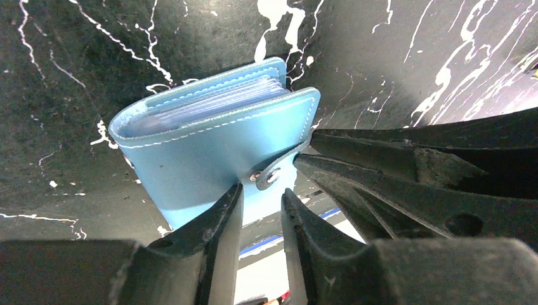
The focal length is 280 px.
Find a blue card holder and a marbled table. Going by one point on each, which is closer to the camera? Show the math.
Blue card holder: pixel (209, 146), depth: about 11.0 cm
Marbled table: pixel (76, 76), depth: about 8.4 cm
Comparison: 8.4 < 11.0
Closer: marbled table
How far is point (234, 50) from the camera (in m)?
0.102
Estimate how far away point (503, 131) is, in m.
0.093
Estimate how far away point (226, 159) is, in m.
0.121
